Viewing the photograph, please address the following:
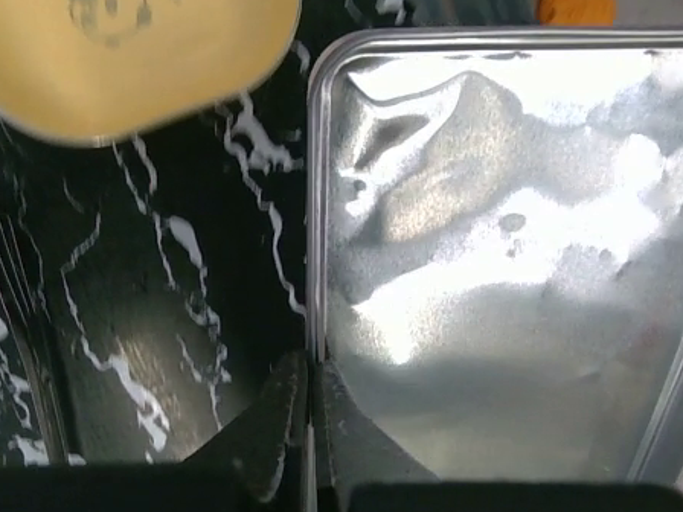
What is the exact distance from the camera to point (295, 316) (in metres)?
0.301

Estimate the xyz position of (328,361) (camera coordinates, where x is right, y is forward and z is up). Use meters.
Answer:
(-0.003, 0.141, -0.025)

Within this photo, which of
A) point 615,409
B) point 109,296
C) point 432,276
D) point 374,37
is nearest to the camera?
point 374,37

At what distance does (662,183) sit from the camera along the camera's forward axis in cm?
14.5

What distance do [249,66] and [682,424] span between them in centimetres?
21.2

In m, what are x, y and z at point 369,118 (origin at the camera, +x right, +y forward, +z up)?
(0.006, 0.128, 0.029)

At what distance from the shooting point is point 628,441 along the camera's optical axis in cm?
18.3

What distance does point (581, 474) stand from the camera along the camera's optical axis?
186 millimetres

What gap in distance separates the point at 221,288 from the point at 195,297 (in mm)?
13

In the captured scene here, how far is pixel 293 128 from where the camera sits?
296mm

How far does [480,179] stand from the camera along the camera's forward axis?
138 mm

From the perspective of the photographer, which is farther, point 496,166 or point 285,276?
point 285,276

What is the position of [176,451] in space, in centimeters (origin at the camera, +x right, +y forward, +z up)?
(-8.4, 29.2, -9.9)

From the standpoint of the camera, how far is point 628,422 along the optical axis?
0.179m

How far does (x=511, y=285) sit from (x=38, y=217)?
0.223m

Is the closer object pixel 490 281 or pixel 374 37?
pixel 374 37

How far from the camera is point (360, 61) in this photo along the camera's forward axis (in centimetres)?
12.2

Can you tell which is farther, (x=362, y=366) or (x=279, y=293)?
(x=279, y=293)

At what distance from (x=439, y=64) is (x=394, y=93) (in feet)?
0.035

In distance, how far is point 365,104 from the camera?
0.126 m

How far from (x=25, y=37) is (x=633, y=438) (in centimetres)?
28.9

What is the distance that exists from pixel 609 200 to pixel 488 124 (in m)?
0.038

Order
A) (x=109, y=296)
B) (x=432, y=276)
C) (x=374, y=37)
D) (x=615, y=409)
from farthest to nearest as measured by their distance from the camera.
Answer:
(x=109, y=296)
(x=615, y=409)
(x=432, y=276)
(x=374, y=37)
